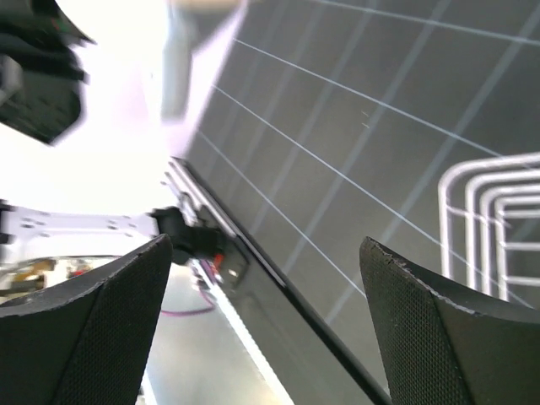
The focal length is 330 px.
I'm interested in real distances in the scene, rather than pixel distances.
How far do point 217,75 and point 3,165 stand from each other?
477mm

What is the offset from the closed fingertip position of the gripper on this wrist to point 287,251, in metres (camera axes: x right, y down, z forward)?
(0.028, 0.059, 0.375)

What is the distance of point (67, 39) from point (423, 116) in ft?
1.21

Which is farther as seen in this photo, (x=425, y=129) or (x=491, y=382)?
(x=425, y=129)

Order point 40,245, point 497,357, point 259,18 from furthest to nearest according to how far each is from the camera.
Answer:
point 259,18
point 40,245
point 497,357

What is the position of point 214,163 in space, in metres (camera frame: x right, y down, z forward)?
(-0.121, -0.083, 0.706)

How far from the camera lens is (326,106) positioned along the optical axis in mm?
503

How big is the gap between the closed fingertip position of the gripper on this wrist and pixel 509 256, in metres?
0.29

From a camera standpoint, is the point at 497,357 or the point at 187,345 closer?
the point at 497,357

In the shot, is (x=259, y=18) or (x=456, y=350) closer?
(x=456, y=350)

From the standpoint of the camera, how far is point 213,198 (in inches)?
27.34

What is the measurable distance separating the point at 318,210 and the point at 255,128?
225mm

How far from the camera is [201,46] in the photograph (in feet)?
2.43

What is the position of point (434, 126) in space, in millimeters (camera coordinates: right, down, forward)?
(189, -88, 382)

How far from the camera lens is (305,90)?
1.773 ft

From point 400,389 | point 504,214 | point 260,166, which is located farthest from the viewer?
point 260,166

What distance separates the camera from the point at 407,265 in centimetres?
10.9

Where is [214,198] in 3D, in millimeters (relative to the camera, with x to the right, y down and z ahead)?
(-118, -7, 691)

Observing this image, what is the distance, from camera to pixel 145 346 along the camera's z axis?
0.387 feet

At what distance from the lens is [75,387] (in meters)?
0.08

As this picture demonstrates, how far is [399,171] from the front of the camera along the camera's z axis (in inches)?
15.97

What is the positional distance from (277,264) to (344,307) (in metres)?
0.14

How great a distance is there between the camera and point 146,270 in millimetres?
118

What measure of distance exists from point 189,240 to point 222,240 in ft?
0.28

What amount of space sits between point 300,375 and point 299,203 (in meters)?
0.25

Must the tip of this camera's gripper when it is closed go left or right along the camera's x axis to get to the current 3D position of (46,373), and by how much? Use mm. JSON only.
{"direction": "left", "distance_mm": 43}

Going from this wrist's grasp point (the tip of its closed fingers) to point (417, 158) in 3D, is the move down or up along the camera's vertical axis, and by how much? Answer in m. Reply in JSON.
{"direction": "up", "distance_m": 0.070}
